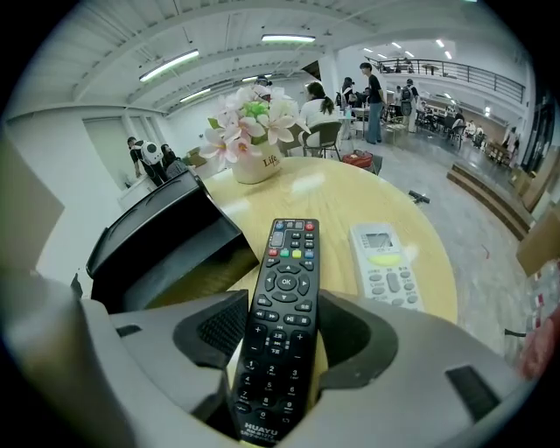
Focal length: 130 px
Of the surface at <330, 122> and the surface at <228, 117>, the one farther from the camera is the surface at <330, 122>.
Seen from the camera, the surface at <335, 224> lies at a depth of 164 mm.
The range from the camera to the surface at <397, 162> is 1751 mm.
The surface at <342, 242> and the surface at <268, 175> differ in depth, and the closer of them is the surface at <342, 242>.
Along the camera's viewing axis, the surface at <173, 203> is 156 mm out.
